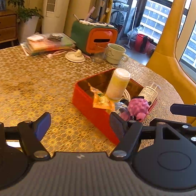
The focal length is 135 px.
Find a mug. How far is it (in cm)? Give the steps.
Position in the image: (115, 53)
Edge pixels: (106, 52), (128, 55)
Apparent size = sqrt((128 - 106)^2 + (55 - 52)^2) = 22 px
True size: about 9.5 cm
Distance = focal length * true size / apparent size = 135 * 9.5 / 22 = 58.3 cm
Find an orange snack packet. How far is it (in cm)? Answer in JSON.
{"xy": [102, 101], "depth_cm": 29.6}
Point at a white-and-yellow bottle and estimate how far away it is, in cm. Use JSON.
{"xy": [118, 84], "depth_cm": 30.8}
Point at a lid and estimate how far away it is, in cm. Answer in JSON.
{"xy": [74, 56], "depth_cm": 57.5}
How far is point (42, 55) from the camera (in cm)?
54.3
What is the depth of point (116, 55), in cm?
55.6
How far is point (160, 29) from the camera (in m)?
2.308
